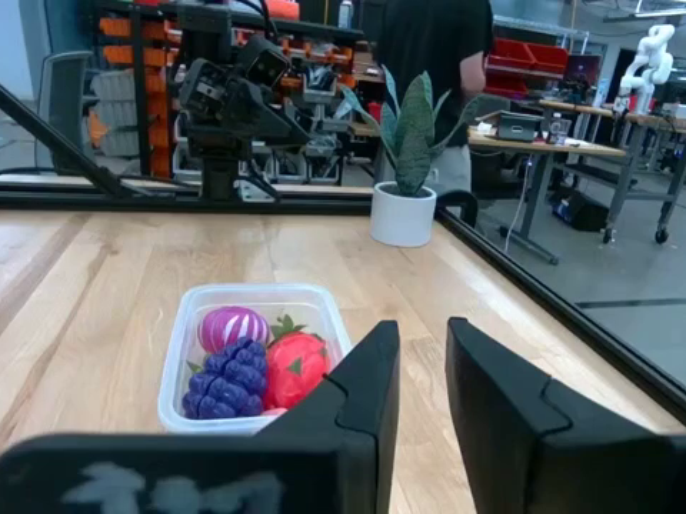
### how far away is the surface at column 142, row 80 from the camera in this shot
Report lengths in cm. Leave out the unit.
258.8

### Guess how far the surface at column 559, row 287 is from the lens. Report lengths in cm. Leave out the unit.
274.7

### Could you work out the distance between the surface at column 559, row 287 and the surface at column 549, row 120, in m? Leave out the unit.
1.102

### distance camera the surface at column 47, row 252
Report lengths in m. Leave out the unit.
0.556

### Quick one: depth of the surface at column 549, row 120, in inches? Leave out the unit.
115.2

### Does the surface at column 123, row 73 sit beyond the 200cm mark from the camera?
Yes

